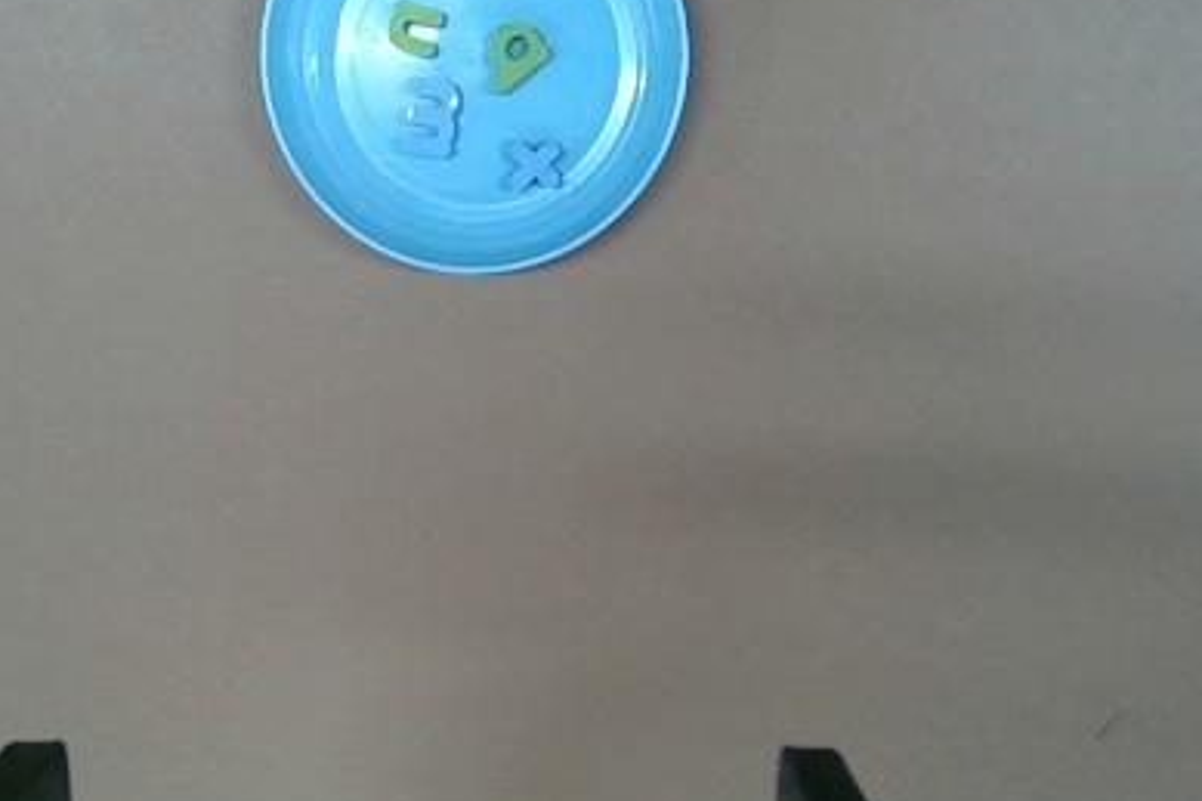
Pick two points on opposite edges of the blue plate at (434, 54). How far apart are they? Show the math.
Physical size: about 20.1 cm
Edges: (261, 54), (690, 54)
Size in the image = 690 - 261 = 429 px
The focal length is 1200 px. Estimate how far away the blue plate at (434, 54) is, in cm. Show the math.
Distance = focal length * physical size / size in the image = 1200 * 20.1 / 429 = 56.2 cm
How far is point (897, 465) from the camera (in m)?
0.61
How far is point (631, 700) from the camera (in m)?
0.64
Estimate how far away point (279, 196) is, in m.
0.60
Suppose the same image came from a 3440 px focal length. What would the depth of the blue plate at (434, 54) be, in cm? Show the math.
Distance = focal length * physical size / size in the image = 3440 * 20.1 / 429 = 161.2 cm
